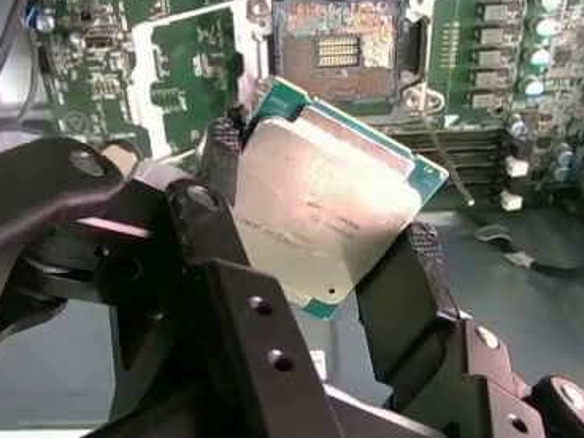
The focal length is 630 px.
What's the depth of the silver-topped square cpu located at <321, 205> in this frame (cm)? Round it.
15 cm
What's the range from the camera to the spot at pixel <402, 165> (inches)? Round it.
6 in
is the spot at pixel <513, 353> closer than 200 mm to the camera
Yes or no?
no
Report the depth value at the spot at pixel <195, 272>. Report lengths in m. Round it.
0.09 m
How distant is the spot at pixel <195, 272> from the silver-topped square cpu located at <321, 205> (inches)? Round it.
2 in
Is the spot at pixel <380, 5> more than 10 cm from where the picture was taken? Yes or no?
yes
